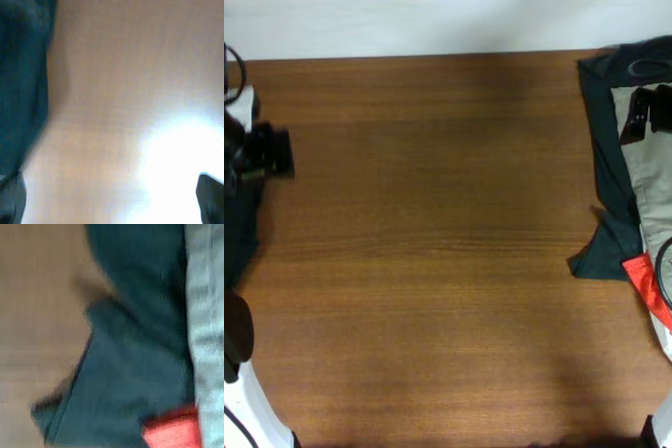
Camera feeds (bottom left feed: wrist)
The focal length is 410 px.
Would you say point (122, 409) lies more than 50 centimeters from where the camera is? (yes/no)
no
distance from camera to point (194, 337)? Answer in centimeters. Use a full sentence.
The depth of point (194, 337) is 26.0 centimeters.
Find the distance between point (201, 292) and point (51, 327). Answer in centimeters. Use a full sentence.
The real-world distance between point (201, 292) and point (51, 327) is approximately 11.0 centimeters.
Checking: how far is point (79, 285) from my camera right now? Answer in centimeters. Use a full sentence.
Measured from the camera, point (79, 285) is 28.4 centimeters away.
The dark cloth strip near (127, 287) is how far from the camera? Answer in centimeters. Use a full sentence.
The z-distance from the camera to the dark cloth strip near (127, 287) is 27.4 centimeters.
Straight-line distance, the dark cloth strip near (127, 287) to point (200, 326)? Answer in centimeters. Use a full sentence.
The real-world distance between the dark cloth strip near (127, 287) and point (200, 326) is approximately 5.4 centimeters.
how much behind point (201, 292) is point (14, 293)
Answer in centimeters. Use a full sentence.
The offset in depth of point (14, 293) relative to point (201, 292) is 4.2 centimeters.
